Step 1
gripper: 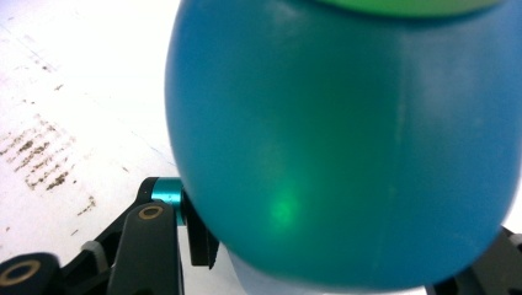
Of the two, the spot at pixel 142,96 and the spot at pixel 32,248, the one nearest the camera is the spot at pixel 32,248.
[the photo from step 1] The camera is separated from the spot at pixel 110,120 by 22.3 cm.
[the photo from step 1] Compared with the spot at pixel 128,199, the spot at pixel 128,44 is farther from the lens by 7.8 cm.
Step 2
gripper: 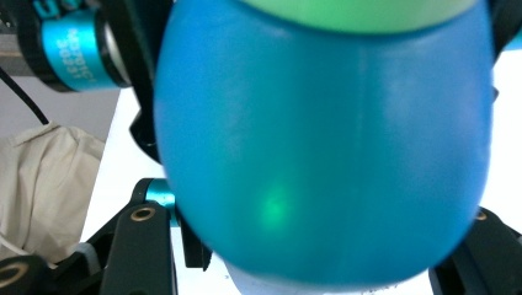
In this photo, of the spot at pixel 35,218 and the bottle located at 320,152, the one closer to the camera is the bottle located at 320,152.
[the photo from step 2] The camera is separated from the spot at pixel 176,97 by 5.0 cm.
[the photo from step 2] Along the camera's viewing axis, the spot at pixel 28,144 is 38.4 cm out.
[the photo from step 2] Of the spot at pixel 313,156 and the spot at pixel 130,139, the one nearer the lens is the spot at pixel 313,156.
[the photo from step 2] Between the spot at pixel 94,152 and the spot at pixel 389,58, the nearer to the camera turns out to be the spot at pixel 389,58.
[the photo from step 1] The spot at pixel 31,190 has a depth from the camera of 19.1 cm.
